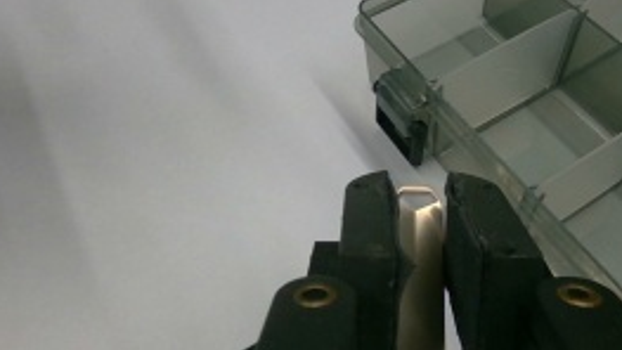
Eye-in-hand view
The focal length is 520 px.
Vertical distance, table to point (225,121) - 0.0 centimeters
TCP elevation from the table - 6.9 centimeters
